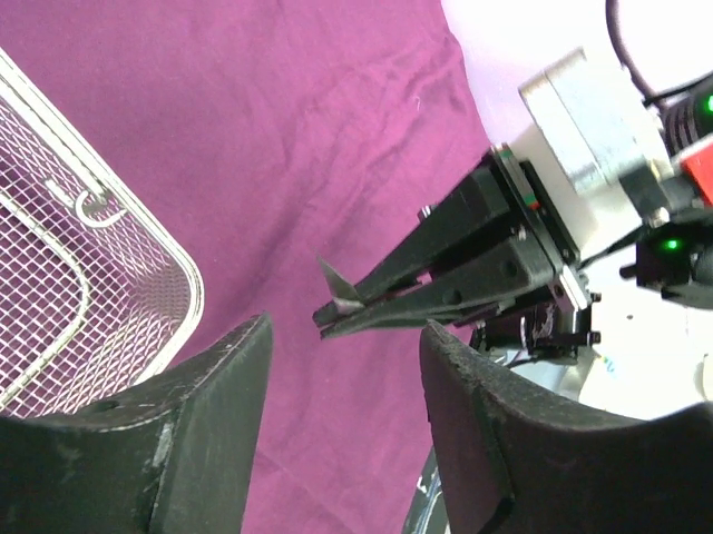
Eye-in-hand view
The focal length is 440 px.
By my estimate, the point at (299, 450) is 33.2 cm from the camera.
Going straight from the point at (157, 494) to the point at (315, 136) covers 33.8 cm.
The picture puts the point at (480, 95) at a depth of 65.5 cm.
